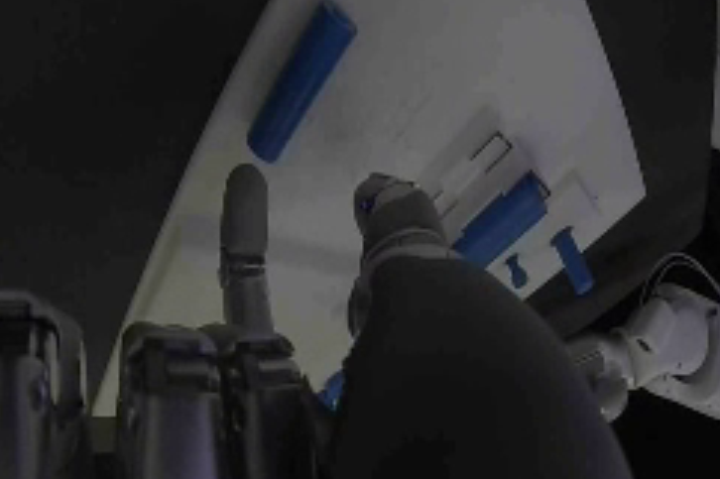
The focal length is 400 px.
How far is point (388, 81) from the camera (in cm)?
15.1
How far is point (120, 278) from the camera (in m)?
0.19
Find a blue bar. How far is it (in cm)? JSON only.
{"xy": [331, 31], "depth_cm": 11.3}
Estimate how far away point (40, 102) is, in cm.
11.7
